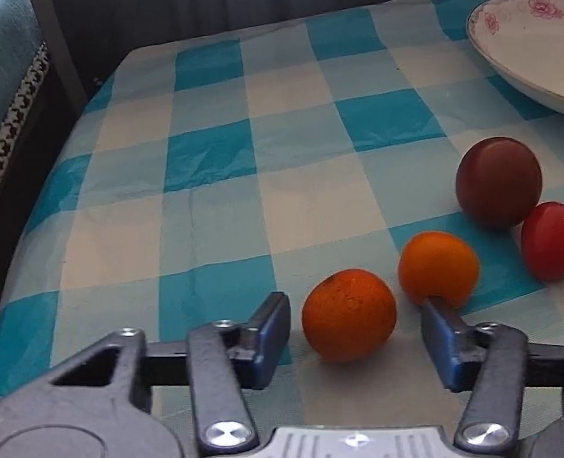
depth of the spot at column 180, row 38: 367 mm
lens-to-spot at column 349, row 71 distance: 306 mm
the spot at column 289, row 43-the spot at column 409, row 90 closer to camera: The spot at column 409, row 90
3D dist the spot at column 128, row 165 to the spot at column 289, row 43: 166 mm
